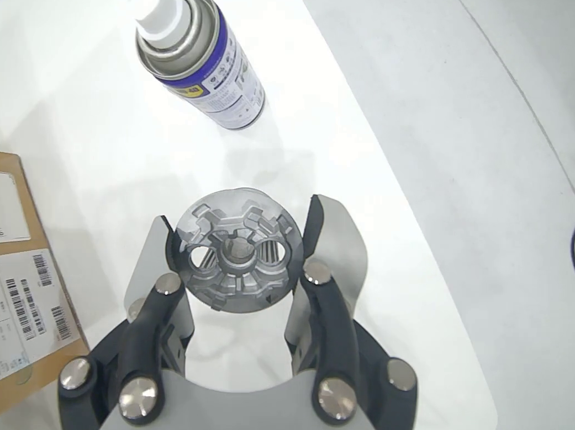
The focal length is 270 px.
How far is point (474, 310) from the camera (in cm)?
66.8
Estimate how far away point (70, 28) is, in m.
0.258
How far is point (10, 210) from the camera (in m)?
0.249
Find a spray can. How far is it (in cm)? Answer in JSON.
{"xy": [188, 47], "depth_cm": 11.2}
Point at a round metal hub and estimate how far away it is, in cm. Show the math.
Pixel: (259, 235)
Opposite edges: (214, 193), (263, 308)
Size in pixels = sqrt((263 - 214)^2 + (308 - 193)^2) = 125 px
True size ≈ 4.8 cm
Distance from the camera = focal length * true size / size in pixels = 270 * 4.8 / 125 = 10.4 cm
